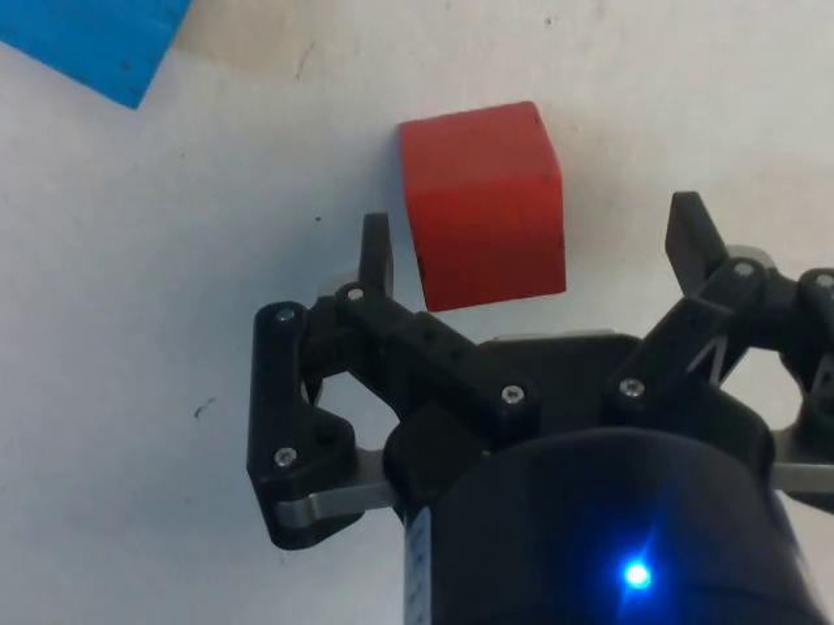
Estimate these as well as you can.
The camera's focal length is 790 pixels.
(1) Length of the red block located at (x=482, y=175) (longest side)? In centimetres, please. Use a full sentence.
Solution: Physically, the red block located at (x=482, y=175) is about 6.7 cm in length.
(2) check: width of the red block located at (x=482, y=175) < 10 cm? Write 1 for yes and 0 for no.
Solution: 1
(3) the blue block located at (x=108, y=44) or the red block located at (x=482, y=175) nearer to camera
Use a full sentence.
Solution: In the depth comparison of the blue block located at (x=108, y=44) and the red block located at (x=482, y=175), the closer one is the blue block.
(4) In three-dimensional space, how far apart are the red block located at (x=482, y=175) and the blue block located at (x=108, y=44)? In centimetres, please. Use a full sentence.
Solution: A string stretched from the red block located at (x=482, y=175) to the blue block located at (x=108, y=44) would measure 11.1 cm.
